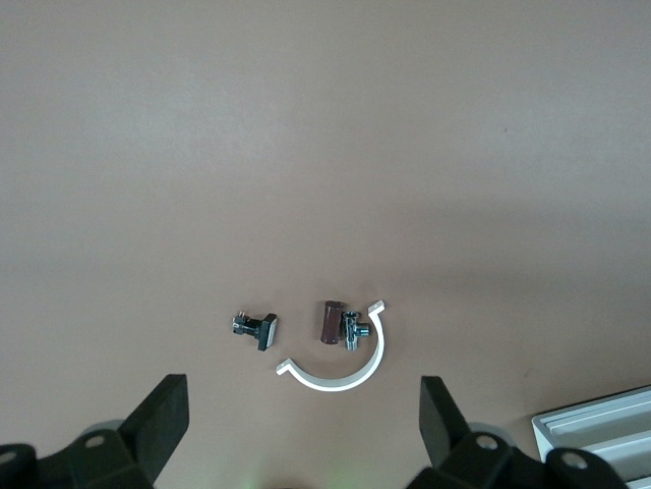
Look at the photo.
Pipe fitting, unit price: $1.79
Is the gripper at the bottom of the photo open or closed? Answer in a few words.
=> It is open
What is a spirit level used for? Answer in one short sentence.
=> It is used to check whether a surface is level or plumb.
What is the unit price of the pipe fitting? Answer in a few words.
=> $1.79
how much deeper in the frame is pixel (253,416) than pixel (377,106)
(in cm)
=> 10.7 centimeters
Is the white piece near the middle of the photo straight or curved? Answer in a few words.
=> It is curved
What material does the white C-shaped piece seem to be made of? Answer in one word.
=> Plastic
